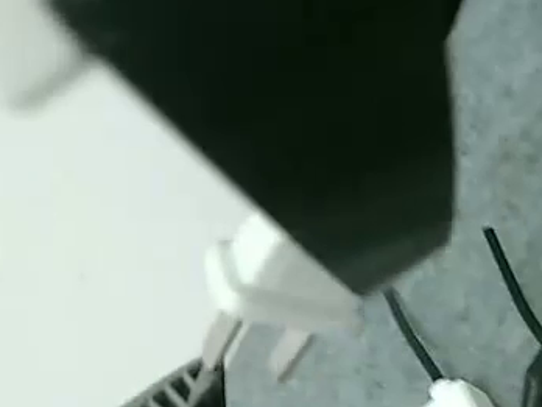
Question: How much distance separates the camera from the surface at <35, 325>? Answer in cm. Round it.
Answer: 47 centimeters

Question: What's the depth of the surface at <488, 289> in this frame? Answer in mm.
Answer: 326 millimeters

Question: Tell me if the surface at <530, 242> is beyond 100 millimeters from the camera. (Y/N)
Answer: Y

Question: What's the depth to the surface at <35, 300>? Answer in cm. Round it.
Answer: 47 centimeters

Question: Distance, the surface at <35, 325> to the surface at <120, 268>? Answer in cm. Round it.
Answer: 7 centimeters

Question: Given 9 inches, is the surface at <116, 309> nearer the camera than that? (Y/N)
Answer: N

